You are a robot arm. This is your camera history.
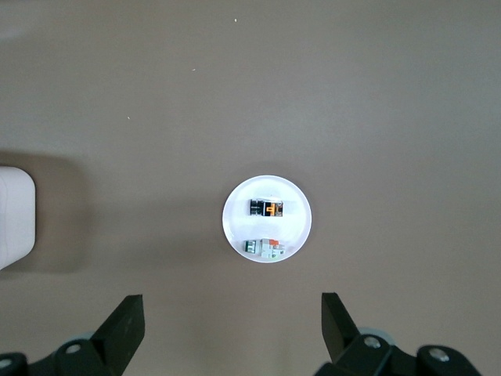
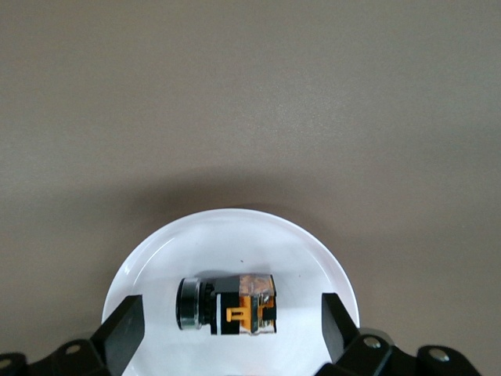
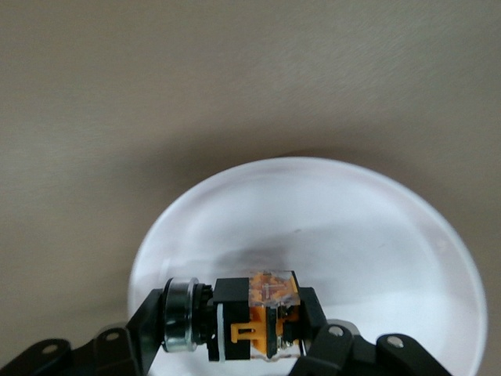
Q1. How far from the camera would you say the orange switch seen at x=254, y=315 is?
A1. 13.5cm

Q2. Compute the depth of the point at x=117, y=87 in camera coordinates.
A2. 16.5cm

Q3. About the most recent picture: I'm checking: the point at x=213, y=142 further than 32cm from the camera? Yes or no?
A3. No

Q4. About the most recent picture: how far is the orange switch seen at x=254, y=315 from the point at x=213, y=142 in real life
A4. 9.0cm

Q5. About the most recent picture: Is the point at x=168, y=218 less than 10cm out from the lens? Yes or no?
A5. No

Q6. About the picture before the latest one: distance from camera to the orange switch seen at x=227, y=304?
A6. 20.0cm

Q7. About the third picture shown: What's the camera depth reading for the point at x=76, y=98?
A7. 17.0cm

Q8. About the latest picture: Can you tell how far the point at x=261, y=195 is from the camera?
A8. 16.2cm

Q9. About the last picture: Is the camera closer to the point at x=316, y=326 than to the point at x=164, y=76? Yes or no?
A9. Yes

